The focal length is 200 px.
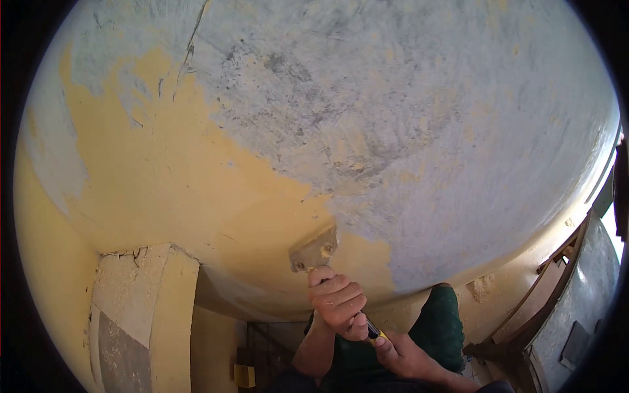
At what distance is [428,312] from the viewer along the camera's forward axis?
1.876 feet

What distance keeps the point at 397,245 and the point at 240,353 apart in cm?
144.6

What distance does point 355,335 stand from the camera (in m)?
0.20

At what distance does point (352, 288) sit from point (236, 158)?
201 millimetres

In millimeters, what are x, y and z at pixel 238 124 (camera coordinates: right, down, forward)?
(-63, -50, 136)

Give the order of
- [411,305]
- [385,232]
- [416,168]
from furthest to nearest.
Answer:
1. [411,305]
2. [385,232]
3. [416,168]

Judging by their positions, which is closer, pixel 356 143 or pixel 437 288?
pixel 356 143

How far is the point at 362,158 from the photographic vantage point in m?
0.17

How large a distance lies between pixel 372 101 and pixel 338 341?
25.82 inches

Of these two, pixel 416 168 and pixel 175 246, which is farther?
pixel 175 246

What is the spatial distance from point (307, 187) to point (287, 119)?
0.07 m

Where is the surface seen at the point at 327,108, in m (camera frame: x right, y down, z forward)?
(0.004, -0.058, 0.134)

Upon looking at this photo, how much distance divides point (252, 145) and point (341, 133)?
2.81 inches

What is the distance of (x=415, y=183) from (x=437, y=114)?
8.0 cm

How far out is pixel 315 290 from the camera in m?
0.23

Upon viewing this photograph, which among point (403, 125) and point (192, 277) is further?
point (192, 277)

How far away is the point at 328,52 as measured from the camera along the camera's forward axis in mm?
104

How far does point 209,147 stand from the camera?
0.15m

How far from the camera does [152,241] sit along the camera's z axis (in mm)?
290

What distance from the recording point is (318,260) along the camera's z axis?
243 millimetres

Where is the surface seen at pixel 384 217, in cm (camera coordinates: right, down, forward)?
(7.7, 3.2, 23.8)

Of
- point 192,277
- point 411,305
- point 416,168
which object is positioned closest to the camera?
point 416,168

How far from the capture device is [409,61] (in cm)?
10.7
